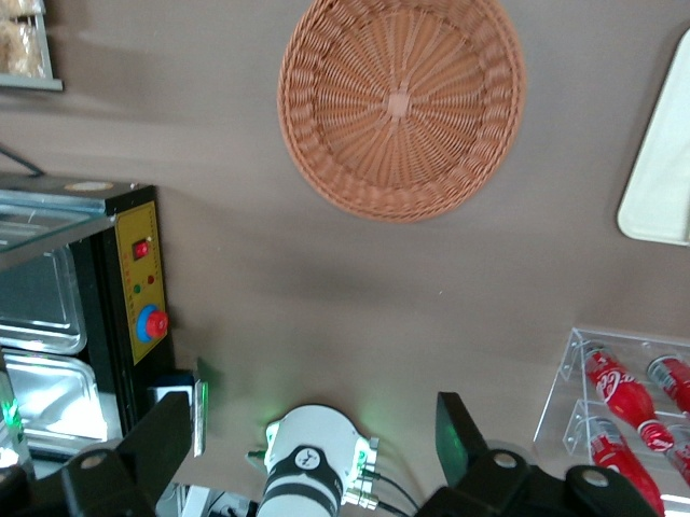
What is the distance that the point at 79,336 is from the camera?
0.61 metres

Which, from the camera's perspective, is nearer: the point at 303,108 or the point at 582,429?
the point at 303,108

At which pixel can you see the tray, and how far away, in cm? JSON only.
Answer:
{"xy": [664, 184], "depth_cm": 54.0}

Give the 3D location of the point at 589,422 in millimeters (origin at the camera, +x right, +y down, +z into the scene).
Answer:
(336, 221, 579)

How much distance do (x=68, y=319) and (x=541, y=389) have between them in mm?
738

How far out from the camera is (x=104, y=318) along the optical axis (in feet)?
1.86

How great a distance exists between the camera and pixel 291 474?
60.0cm

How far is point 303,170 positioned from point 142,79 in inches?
10.70

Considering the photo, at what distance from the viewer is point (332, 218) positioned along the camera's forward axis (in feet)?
2.02

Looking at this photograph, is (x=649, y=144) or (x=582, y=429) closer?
(x=649, y=144)

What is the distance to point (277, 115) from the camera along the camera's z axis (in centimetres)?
57.3

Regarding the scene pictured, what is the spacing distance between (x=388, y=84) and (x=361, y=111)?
0.155 feet

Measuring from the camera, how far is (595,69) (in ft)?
1.66

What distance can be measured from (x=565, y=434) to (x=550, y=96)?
520mm

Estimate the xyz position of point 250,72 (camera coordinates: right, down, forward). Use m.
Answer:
(-0.130, -0.257, 0.558)

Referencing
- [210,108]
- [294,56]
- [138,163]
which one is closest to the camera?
[294,56]

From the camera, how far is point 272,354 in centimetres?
71.4

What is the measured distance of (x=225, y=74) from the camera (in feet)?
1.85
